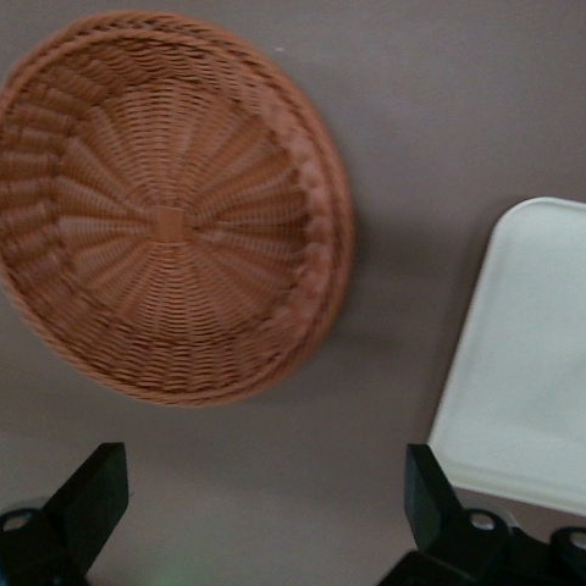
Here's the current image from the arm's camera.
- lateral correction for the basket @ column 164, row 202: Left
- forward distance from the fingertips along the approach axis to the basket @ column 164, row 202: 24.0 centimeters
- Camera frame vertical offset sign from the gripper's centerline for the basket @ column 164, row 202: Up
